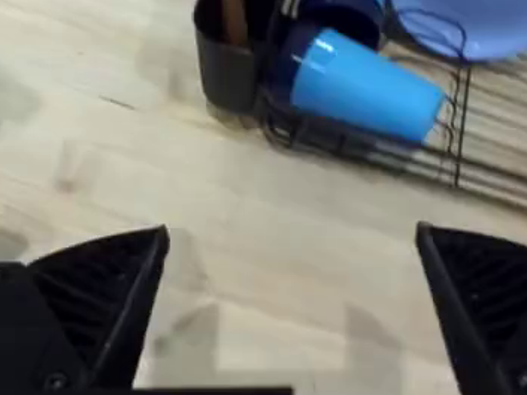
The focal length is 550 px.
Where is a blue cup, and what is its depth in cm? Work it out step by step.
Location: (332, 79)
Edges: (343, 121), (369, 50)
Size in the image = √((369 - 343)² + (121 - 50)²) = 76 px
Real size ≈ 5.8 cm
Distance from the camera = focal length × real size / size in the image = 550 × 5.8 / 76 = 42.0 cm
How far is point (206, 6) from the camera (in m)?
0.380
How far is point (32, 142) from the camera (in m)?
0.446
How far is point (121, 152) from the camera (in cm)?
45.7
